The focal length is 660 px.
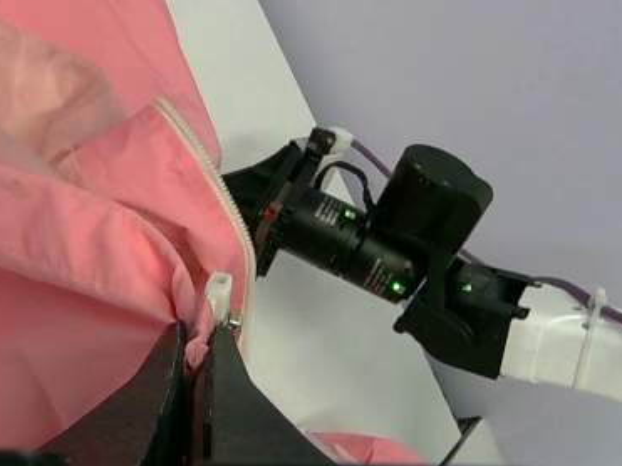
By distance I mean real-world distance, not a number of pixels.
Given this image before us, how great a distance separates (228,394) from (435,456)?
76.0 centimetres

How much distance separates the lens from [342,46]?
866 millimetres

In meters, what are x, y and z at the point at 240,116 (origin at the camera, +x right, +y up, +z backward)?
(-0.081, 0.132, -0.748)

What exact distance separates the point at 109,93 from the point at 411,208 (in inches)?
9.32

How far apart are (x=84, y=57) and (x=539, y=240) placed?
0.553 m

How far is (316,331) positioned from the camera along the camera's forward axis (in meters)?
0.712

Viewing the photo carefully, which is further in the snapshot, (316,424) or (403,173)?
(316,424)

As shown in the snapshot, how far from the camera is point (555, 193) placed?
0.778m

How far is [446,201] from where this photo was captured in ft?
1.556

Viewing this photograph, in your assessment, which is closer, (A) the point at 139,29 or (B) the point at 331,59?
(A) the point at 139,29

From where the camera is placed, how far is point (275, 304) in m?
0.677

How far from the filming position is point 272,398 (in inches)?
24.50

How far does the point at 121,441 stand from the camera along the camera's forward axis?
3.08 inches

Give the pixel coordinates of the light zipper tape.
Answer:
(213,180)

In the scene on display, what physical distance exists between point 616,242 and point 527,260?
96 millimetres

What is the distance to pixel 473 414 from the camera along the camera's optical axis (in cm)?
90.1

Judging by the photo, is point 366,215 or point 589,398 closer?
point 366,215

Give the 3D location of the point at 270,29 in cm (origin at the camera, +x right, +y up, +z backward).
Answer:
(-5.5, 26.6, -86.7)
